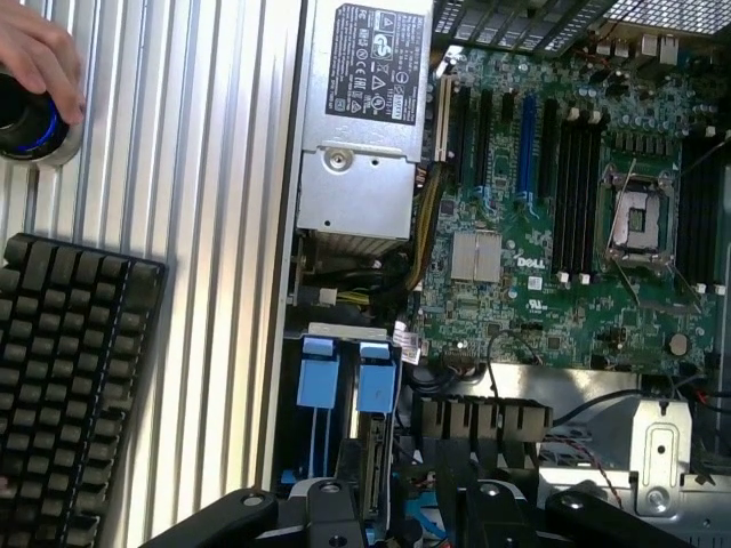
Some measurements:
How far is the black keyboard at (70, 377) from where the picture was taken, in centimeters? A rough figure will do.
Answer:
Roughly 36 centimeters from the viewpoint.
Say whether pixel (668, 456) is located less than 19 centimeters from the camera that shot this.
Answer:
No
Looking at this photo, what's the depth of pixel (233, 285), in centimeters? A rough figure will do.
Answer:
Depth: 40 centimeters.
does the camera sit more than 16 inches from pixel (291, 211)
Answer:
No
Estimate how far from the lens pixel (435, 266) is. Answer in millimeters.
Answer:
It's 394 millimeters away.
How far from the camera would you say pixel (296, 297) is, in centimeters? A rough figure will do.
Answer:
26 centimeters or so.
